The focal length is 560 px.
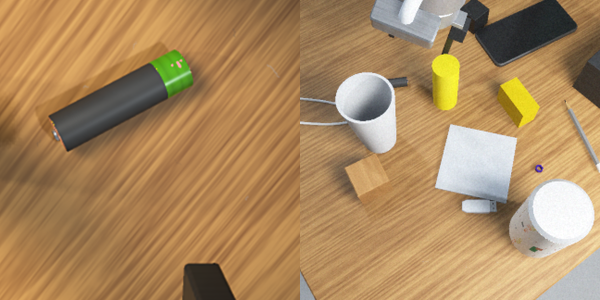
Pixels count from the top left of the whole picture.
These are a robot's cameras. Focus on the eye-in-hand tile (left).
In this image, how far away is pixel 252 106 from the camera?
222 millimetres

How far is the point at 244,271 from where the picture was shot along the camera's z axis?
244mm

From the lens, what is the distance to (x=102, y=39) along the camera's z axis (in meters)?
0.20

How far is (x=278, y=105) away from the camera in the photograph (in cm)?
22.6

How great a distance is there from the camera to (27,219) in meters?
0.21

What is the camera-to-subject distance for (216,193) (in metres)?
0.23
